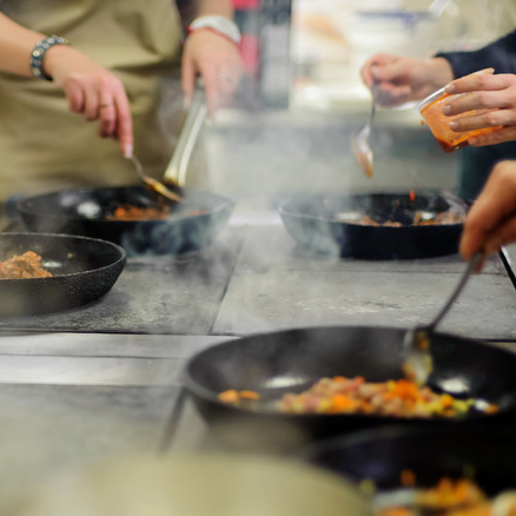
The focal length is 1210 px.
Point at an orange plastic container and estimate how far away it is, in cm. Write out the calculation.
Location: (443, 120)
Edges: (419, 103), (470, 138)
Size in pixels = sqrt((470 - 419)**2 + (138 - 103)**2) = 62 px
Actual size ~ 6.1 cm
Distance from the camera = focal length * actual size / size in pixels = 1210 * 6.1 / 62 = 119.0 cm
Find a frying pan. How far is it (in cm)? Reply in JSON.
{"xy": [370, 362], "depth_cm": 99.3}
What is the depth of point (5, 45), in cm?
143.0
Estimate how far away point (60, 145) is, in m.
1.588
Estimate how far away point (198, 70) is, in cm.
152.8
